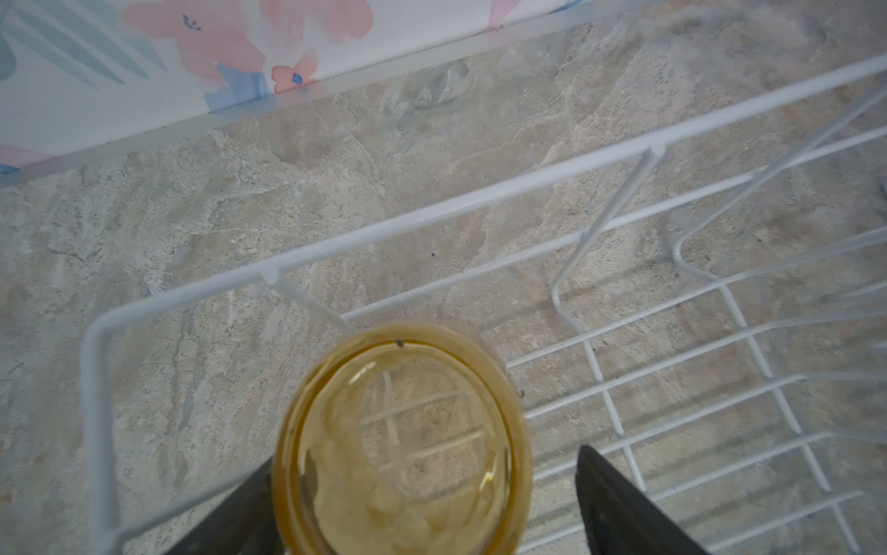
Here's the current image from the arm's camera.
How far from the tips of my gripper is the dish rack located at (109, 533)?
7.8 cm
